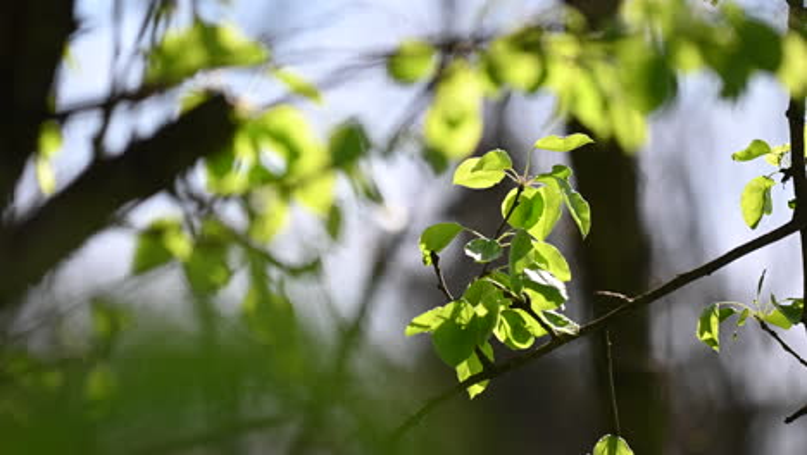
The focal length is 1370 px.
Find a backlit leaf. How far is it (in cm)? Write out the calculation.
Location: (483, 169)
Edge pixels: (454, 181), (511, 161)
Size in the image = √((511 - 454)² + (181 - 161)²) = 60 px
True size ≈ 3.3 cm
Depth = focal length × true size / size in the image = 1370 × 3.3 / 60 = 75.3 cm
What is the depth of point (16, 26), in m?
0.932
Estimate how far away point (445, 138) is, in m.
1.110
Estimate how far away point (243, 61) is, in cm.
101.3
